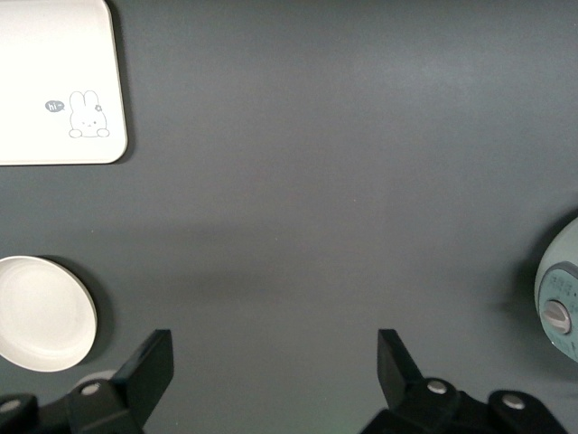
Give the 3D distance separating the point at x=41, y=312 and the tray at x=58, y=80. Answer: 36.5 cm
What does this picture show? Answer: A mostly empty grey surface is seen from above, with a white rounded-corner item bearing a bunny drawing, a round white dish, a pale green object with a dial, and two black gripper fingers at the bottom.
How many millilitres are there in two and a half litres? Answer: There are 2,500 millilitres in two and a half litres.
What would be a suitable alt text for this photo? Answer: A robot gripper hovers over a grey surface with a few pale objects around the edges.
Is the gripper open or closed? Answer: The gripper is open, with its two black fingers spread apart.
